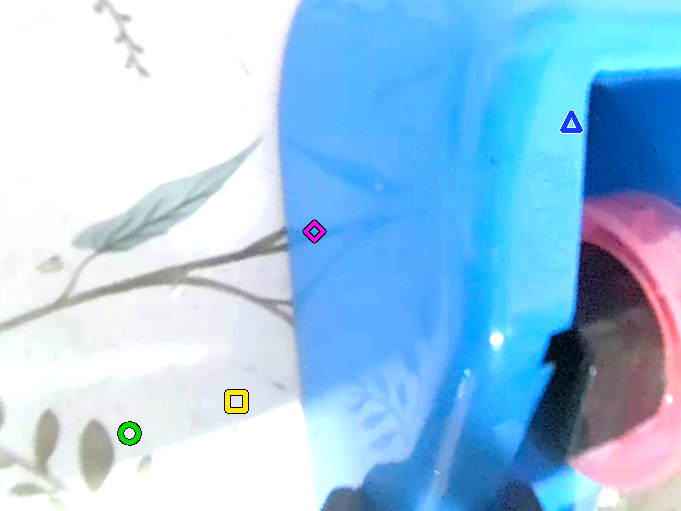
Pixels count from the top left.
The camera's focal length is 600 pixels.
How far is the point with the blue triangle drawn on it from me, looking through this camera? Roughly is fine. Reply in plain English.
That's 0.06 meters.
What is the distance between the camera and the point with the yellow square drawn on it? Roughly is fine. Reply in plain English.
Close to 0.11 meters.
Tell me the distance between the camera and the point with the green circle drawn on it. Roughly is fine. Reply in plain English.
Around 0.10 meters.
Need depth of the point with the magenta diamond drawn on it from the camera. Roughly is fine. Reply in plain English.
Maybe 0.09 meters.
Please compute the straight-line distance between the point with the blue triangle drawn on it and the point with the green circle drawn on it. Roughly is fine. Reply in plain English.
About 0.08 meters, straight-line.
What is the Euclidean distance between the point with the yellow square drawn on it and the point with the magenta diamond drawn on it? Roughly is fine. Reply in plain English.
The distance is about 0.03 meters.
